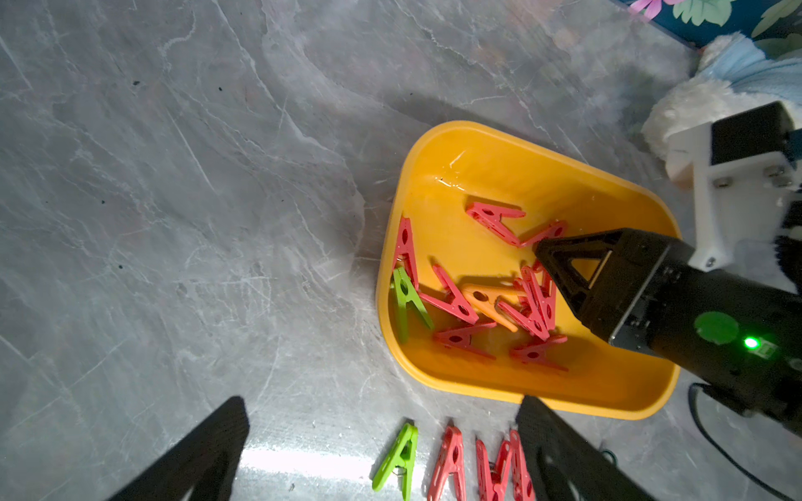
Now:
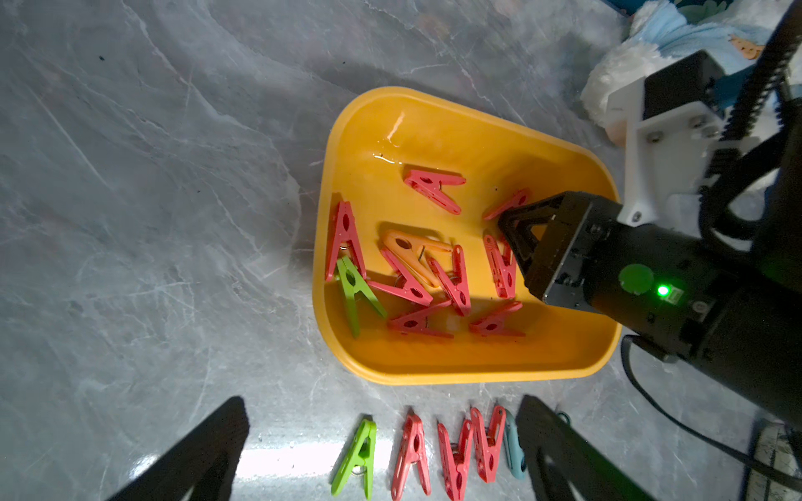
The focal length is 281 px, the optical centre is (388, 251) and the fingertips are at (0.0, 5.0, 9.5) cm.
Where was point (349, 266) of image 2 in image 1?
[403, 276]
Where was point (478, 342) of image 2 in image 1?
[518, 368]
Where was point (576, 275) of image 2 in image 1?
[641, 317]
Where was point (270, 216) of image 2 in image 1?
[339, 226]
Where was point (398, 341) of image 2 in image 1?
[441, 353]
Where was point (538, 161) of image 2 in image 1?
[596, 197]
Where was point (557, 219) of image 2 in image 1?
[620, 257]
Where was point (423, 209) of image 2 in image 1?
[479, 235]
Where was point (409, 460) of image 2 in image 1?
[447, 470]
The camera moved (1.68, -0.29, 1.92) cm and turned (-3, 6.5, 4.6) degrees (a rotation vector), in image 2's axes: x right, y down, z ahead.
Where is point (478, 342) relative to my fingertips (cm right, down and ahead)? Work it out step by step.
In image 1: (518, 368)
Lens distortion: small
With the camera's turn undone = (518, 368) rotated by (3, -6.5, -4.6) degrees = (487, 337)
Parallax in x = 487 − 478 = 9 px, too small to triangulate
Estimated depth ≈ 22.3 cm
Right of the camera ≈ 7.1 cm
Down from the camera ≈ 6.8 cm
Offset = (right, down, depth) − fingertips = (7.1, 6.8, 22.3) − (0.0, 5.0, 9.5) = (7.1, 1.8, 12.8) cm
Would closing now pinch that exact spot? no
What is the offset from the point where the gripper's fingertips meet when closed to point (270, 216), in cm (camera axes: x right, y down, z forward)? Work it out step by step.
In image 1: (339, 226)
Lens distortion: small
With the camera's turn undone = (339, 226) rotated by (3, -6.5, -4.6) degrees = (302, 216)
Parallax in x = 302 − 270 = 32 px
Pixels from centre = 302 − 388 = -86 px
Depth = (focal length × move right − pixels from centre × move ahead) ÷ parallax = (281 × 1.68 − (-86) × 1.92) ÷ 32 = (472.08 − (-165.12)) ÷ 32 = 637.2 ÷ 32 = 19.9 cm
Right of the camera ≈ -8.3 cm
Down from the camera ≈ -2.3 cm
Offset = (right, down, depth) − fingertips = (-8.3, -2.3, 19.9) − (0.0, 5.0, 9.5) = (-8.3, -7.3, 10.4) cm
Would closing now pinch that exact spot? no
